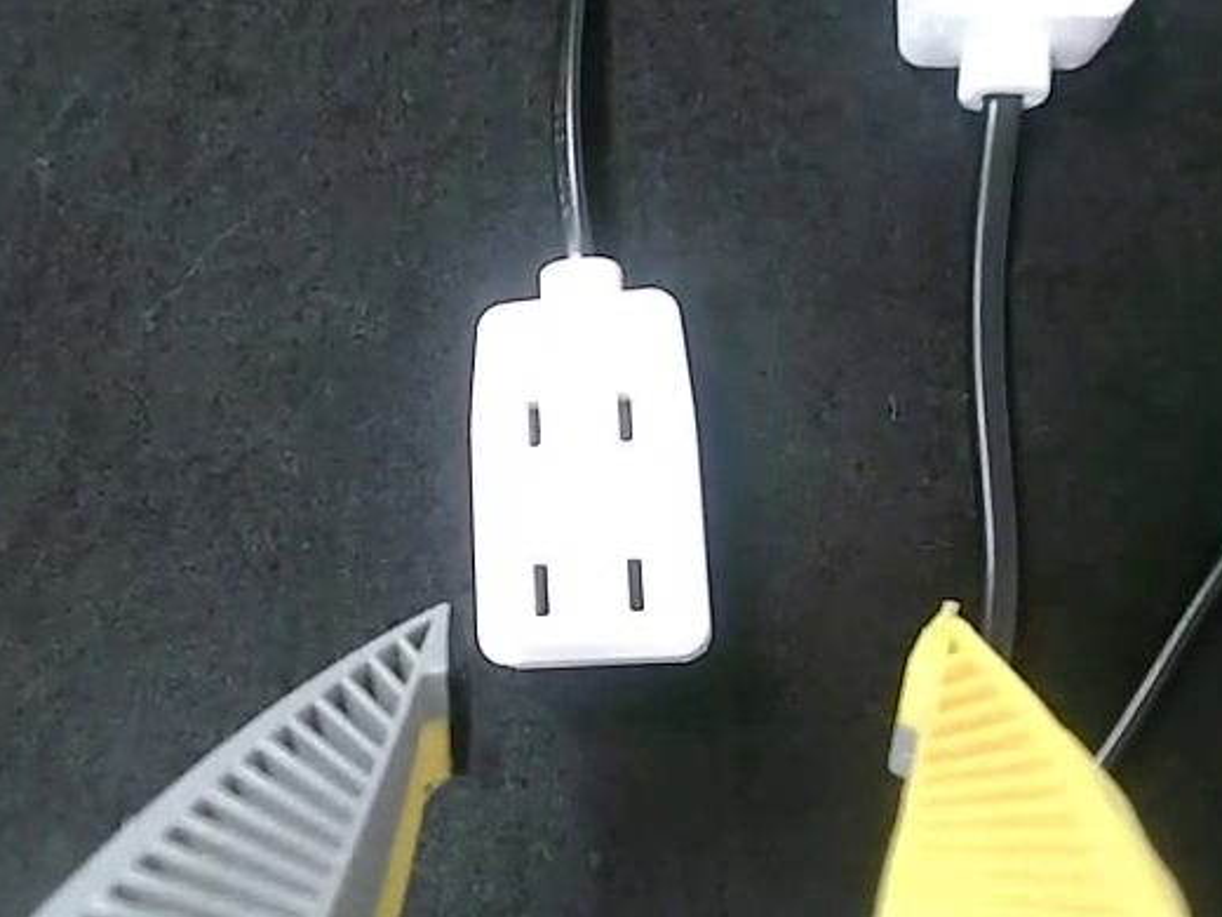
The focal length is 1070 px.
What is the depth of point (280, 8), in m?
0.171
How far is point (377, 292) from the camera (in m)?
0.162
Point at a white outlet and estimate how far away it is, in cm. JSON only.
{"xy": [591, 549], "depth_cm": 13.3}
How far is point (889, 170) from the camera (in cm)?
15.4
